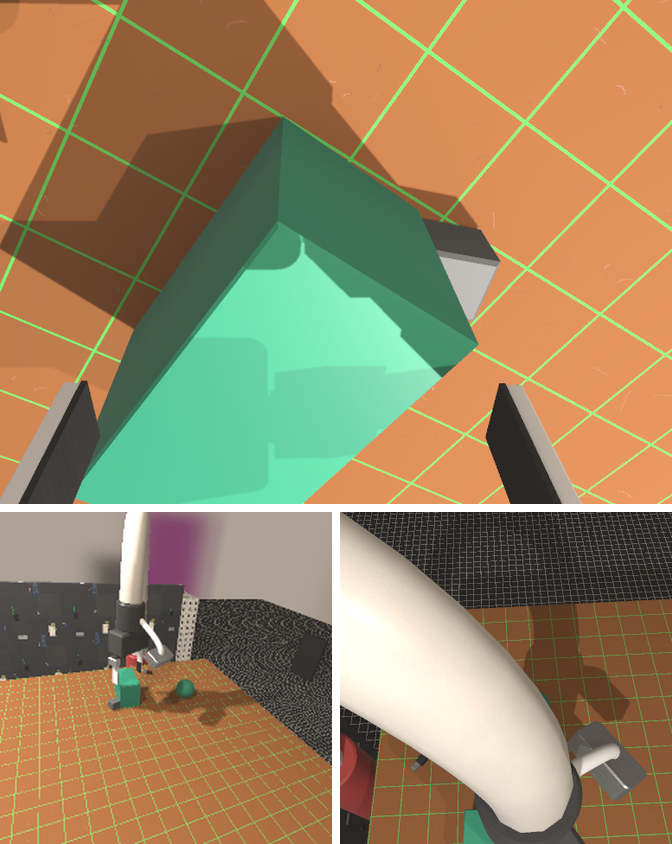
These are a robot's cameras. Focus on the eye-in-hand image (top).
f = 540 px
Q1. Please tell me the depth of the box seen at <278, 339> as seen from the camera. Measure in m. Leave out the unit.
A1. 0.118

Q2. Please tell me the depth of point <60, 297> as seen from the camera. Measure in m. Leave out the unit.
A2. 0.191

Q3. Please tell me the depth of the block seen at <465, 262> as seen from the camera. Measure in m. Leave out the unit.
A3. 0.167

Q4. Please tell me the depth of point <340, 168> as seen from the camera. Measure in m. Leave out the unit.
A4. 0.160

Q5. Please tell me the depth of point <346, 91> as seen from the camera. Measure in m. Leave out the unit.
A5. 0.161

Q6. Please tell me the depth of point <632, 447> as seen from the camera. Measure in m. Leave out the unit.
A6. 0.253

